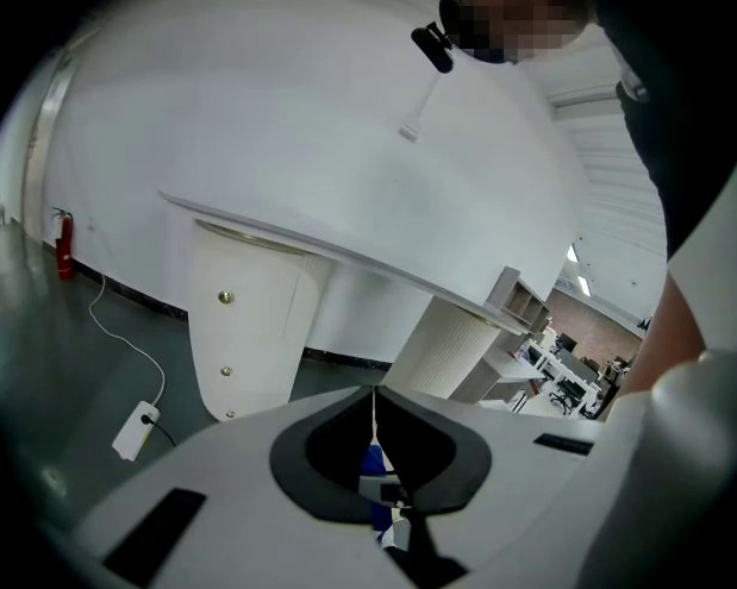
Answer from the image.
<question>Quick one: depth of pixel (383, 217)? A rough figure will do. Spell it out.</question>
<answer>Eighty-two centimetres</answer>
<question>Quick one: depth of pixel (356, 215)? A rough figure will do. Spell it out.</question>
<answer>Seventy-nine centimetres</answer>
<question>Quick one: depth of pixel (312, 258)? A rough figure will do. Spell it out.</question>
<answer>Thirty-eight centimetres</answer>
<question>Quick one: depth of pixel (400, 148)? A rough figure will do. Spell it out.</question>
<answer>Seventy centimetres</answer>
